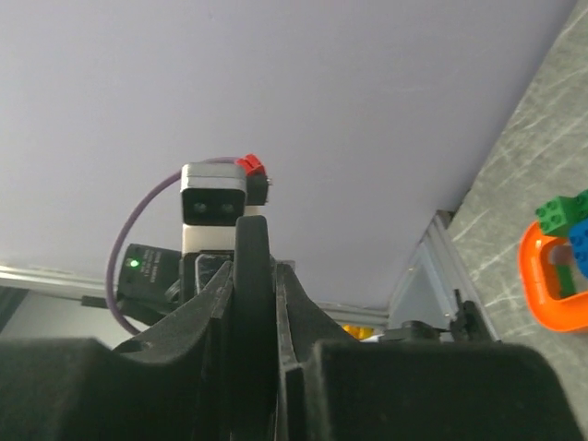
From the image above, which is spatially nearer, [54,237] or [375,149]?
[375,149]

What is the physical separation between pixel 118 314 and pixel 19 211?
1.868ft

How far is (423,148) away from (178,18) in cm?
43.2

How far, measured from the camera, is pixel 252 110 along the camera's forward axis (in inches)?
24.86

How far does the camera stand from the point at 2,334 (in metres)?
2.97

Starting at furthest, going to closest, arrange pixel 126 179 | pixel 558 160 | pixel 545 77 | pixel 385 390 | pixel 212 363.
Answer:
pixel 126 179 > pixel 545 77 > pixel 558 160 > pixel 212 363 > pixel 385 390

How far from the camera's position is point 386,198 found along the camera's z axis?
746mm

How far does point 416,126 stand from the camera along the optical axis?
65.5 centimetres

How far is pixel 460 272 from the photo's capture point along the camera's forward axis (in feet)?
2.20

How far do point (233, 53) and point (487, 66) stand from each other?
14.72 inches

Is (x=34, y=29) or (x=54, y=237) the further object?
(x=54, y=237)

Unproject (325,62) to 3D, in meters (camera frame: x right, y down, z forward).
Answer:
(0.045, -0.232, 0.587)

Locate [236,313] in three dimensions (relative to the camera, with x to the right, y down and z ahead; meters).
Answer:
(-0.016, 0.026, 0.112)

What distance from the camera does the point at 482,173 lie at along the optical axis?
65.4 centimetres

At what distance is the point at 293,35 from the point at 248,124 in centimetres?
15.2

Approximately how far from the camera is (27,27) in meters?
0.55

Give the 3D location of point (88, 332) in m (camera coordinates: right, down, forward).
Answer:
(-1.687, 0.918, 3.187)

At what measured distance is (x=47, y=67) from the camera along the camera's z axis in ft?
1.91

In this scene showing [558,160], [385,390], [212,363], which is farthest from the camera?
[558,160]

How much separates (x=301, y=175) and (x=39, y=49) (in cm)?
44.8

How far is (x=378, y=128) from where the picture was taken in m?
0.66

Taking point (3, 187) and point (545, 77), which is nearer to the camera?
point (545, 77)

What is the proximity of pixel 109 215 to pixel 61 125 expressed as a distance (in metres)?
0.19
